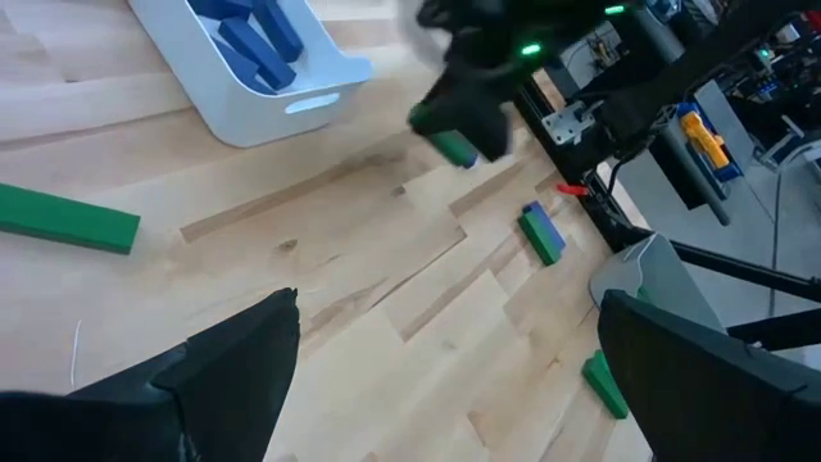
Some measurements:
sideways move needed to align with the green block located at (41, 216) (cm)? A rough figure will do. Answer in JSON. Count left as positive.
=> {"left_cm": 23}
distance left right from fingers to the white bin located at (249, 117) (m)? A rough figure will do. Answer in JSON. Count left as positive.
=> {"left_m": 0.14}
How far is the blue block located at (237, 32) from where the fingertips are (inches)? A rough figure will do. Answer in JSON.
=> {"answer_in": 15}
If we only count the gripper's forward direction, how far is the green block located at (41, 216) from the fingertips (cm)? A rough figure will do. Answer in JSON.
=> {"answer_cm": 14}
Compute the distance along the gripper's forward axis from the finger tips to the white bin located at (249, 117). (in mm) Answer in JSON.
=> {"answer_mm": 233}
